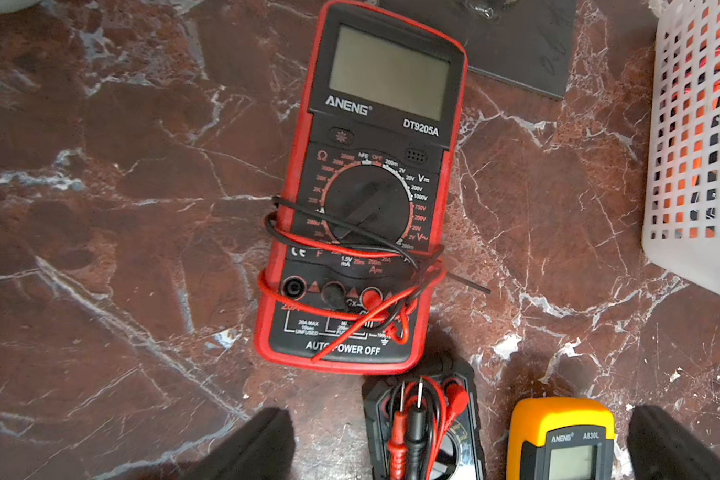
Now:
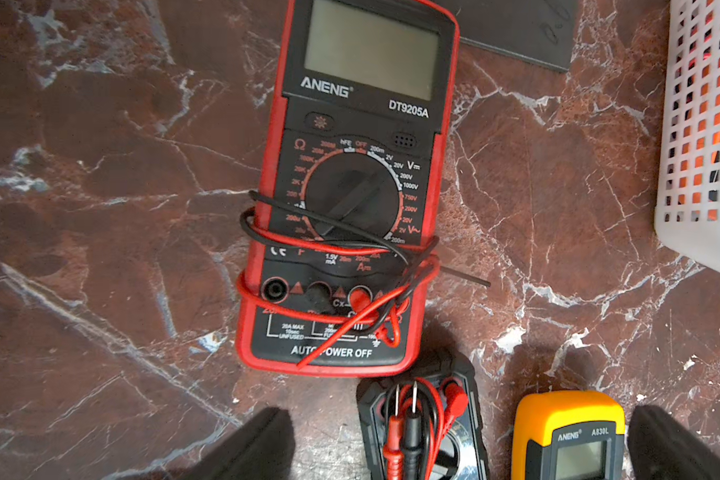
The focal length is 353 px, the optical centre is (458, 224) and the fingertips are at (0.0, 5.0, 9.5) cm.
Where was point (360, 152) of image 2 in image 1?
[376, 164]
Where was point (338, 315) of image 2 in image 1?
[352, 313]
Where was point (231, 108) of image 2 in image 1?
[257, 121]
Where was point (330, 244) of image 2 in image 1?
[346, 247]
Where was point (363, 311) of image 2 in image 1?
[375, 309]
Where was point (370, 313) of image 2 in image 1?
[381, 311]
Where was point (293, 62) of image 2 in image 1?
[318, 82]
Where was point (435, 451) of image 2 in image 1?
[436, 447]
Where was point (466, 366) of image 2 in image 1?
[466, 368]
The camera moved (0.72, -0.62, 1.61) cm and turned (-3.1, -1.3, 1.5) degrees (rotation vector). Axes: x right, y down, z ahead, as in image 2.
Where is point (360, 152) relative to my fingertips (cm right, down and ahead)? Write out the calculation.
In image 1: (376, 164)
Lens distortion: small
Corrected for the turn = (376, 164) rotated by (3.1, 1.3, -1.5) degrees = (382, 147)
Disparity in x = 382 - 360 = 22 px
Pixels from centre = 382 - 458 = -76 px
Depth = (focal length * move right - pixels from centre * move ahead) / disparity = (353 * 0.72 - (-76) * 1.61) / 22 = (254.16 - (-122.36)) / 22 = 376.52 / 22 = 17.1 cm
Right of the camera ≈ -4.8 cm
Down from the camera ≈ -3.3 cm
From the fingertips = (right, down, depth) - fingertips = (-4.8, -3.3, 17.1) - (0.0, 5.0, 9.5) = (-4.8, -8.3, 7.6) cm
Between the fingers? no
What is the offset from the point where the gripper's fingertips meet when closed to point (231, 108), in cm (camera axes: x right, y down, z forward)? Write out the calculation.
In image 1: (257, 121)
Lens distortion: small
Corrected for the turn = (257, 121) rotated by (3.1, 1.3, -1.5) degrees = (261, 107)
Disparity in x = 261 - 231 = 30 px
Pixels from centre = 261 - 458 = -197 px
Depth = (focal length * move right - pixels from centre * move ahead) / disparity = (353 * 0.72 - (-197) * 1.61) / 30 = (254.16 - (-317.17)) / 30 = 571.33 / 30 = 19.0 cm
Right of the camera ≈ -12.2 cm
Down from the camera ≈ -5.9 cm
From the fingertips = (right, down, depth) - fingertips = (-12.2, -5.9, 19.0) - (0.0, 5.0, 9.5) = (-12.2, -10.9, 9.5) cm
Between the fingers? no
